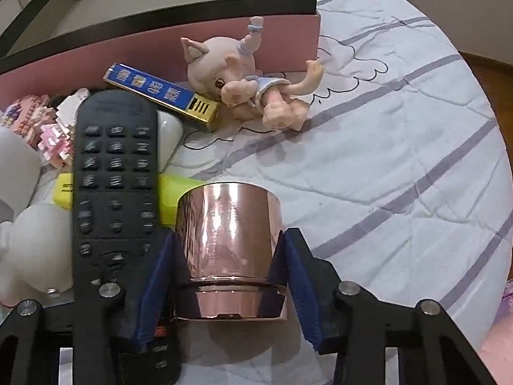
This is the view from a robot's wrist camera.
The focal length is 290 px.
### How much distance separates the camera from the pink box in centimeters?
17.6

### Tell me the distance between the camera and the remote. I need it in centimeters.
12.9

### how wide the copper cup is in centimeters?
3.6

